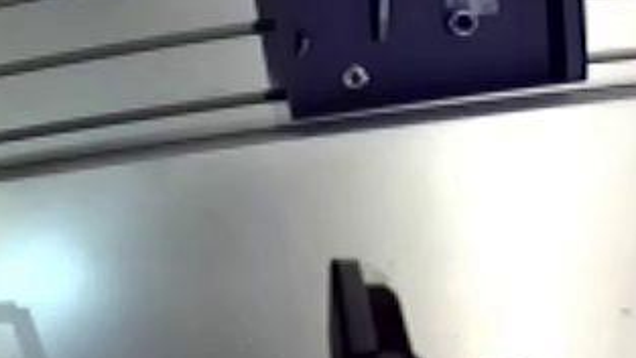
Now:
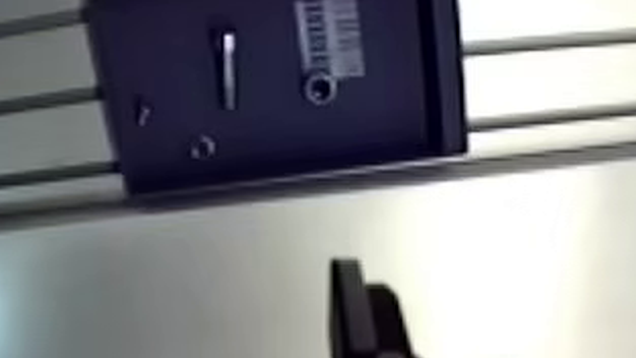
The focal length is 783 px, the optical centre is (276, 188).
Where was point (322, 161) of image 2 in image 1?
[460, 89]
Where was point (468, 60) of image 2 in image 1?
[588, 0]
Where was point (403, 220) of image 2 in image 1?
[525, 142]
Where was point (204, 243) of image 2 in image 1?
[353, 165]
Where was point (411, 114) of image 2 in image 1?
[536, 47]
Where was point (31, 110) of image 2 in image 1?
[192, 44]
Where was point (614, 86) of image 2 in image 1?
out of view
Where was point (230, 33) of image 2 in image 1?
out of view
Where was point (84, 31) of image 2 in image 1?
out of view
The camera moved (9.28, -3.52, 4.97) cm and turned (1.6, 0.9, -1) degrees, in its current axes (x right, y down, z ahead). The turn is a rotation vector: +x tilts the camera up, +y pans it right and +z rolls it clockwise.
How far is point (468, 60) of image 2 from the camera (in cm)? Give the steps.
Same point in image 1: (588, 0)
Lens distortion: too large to triangulate
Depth ≈ 47.0 cm
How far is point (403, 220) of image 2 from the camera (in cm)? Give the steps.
Same point in image 1: (525, 142)
Lens distortion: too large to triangulate
Depth ≈ 49.8 cm
